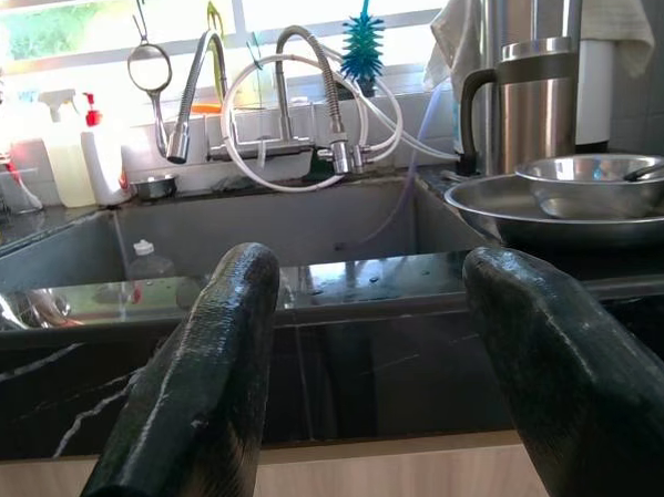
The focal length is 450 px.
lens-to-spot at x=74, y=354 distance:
29 centimeters
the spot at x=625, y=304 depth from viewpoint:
27 centimeters
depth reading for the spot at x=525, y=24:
50 centimeters
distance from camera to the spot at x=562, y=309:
7 centimeters
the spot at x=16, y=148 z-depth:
79 centimeters
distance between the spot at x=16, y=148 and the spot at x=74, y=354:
70 centimeters
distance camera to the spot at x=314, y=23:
75 centimeters
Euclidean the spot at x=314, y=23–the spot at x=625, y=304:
68 centimeters
